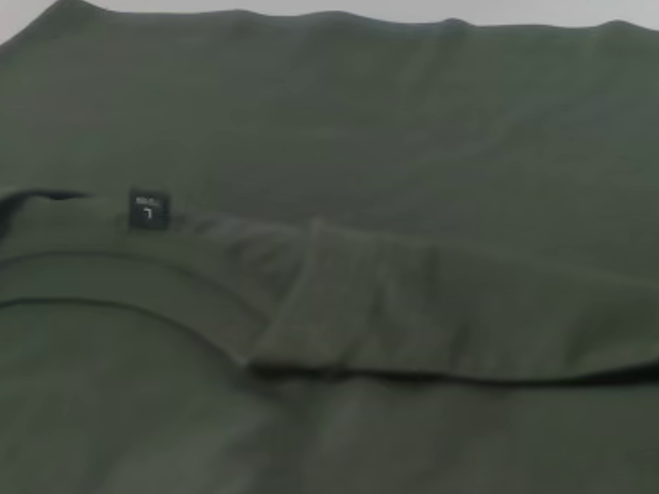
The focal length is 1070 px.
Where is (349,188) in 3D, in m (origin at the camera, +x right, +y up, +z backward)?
(0.008, 0.024, -0.437)

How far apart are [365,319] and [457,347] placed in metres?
0.036

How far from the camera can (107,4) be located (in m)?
0.710

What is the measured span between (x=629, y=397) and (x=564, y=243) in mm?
87

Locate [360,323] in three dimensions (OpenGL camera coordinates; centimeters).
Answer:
(1.0, -2.5, -35.0)

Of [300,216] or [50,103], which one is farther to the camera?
[50,103]

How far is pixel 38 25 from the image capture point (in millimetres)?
698

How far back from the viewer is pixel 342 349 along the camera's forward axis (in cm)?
34.0

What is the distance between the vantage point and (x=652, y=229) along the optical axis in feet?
1.222

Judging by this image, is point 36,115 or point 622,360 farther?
point 36,115

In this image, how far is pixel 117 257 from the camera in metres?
0.420

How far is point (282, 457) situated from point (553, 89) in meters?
0.250

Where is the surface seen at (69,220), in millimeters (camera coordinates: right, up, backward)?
(-106, 11, -442)

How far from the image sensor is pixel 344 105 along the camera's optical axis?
510 millimetres

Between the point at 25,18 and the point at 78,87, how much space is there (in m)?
0.153

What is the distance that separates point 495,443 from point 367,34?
33.7 centimetres

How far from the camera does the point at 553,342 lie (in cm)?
32.2

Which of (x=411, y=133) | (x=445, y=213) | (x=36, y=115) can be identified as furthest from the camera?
(x=36, y=115)

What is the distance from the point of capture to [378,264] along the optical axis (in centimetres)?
37.6

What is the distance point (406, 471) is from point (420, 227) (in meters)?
0.132

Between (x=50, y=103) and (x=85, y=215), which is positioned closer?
(x=85, y=215)

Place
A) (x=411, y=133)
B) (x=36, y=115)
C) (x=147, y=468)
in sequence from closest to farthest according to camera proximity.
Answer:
(x=147, y=468), (x=411, y=133), (x=36, y=115)

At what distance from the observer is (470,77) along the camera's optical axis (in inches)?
20.17
